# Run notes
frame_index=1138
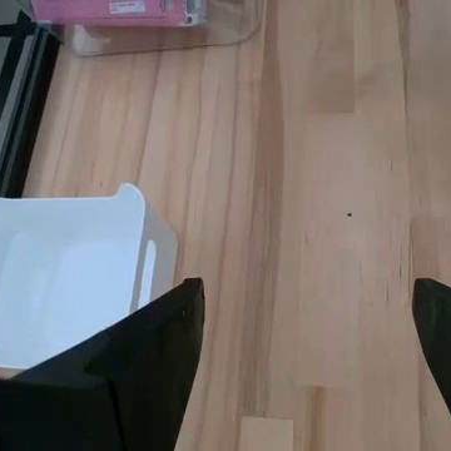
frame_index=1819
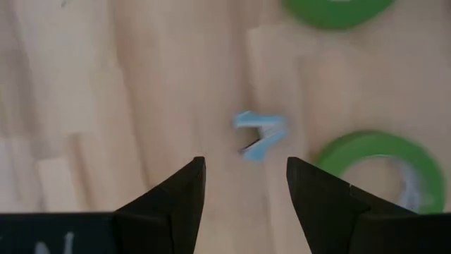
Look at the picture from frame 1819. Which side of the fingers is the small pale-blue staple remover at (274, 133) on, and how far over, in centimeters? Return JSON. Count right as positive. {"right_cm": 3.6}
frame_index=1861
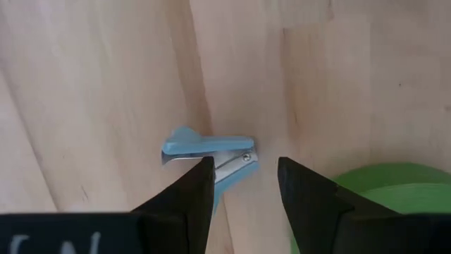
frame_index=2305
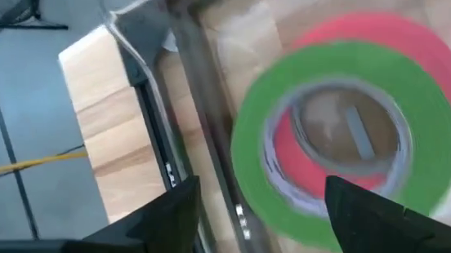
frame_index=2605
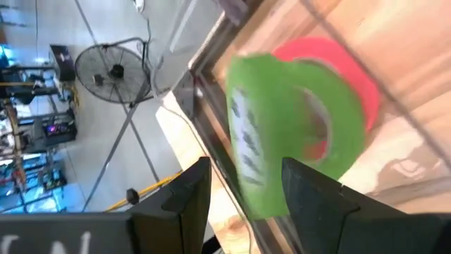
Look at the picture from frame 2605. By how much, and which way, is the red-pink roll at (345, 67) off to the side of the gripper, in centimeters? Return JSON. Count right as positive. {"right_cm": 9.2}
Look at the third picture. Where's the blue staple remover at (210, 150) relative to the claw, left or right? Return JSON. {"estimate": "left"}
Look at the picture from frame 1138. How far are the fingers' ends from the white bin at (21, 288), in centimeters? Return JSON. {"estimate_cm": 37.3}
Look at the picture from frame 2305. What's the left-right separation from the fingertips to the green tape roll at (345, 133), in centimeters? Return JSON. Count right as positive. {"right_cm": 6.1}
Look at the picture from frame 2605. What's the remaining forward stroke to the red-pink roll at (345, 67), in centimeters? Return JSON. {"estimate_cm": 10.6}
